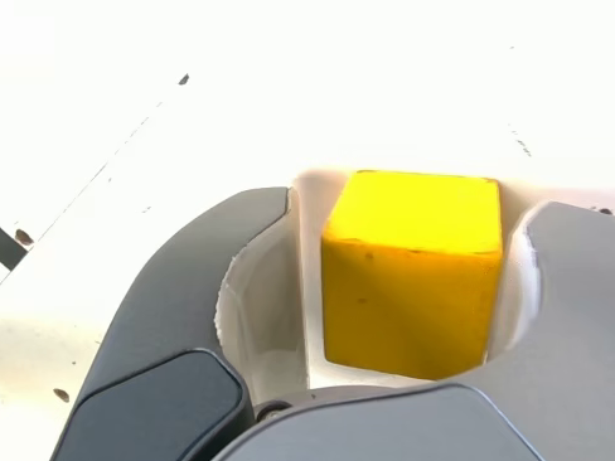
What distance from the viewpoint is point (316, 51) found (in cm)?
13.2

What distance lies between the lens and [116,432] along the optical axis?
2.47 inches

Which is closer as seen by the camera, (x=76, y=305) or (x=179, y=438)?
(x=179, y=438)

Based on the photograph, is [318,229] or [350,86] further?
[318,229]

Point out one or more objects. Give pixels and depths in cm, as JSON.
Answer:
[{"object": "yellow cube", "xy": [412, 273], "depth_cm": 10.9}]

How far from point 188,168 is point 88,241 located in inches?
2.46

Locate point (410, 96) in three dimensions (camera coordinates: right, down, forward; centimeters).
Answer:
(2.7, -3.6, 13.2)

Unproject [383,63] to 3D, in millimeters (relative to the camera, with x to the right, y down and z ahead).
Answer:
(20, -44, 129)

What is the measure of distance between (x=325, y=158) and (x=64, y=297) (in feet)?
0.471

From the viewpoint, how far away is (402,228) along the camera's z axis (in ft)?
0.374

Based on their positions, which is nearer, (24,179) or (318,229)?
(318,229)

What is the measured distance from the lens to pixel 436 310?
11.1 centimetres

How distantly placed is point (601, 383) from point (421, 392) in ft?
0.073

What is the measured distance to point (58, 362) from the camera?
9.64 inches

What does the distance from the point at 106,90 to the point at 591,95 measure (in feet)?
0.455

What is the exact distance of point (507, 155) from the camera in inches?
5.22

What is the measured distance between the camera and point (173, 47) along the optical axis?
14.3 cm

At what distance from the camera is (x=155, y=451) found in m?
0.060
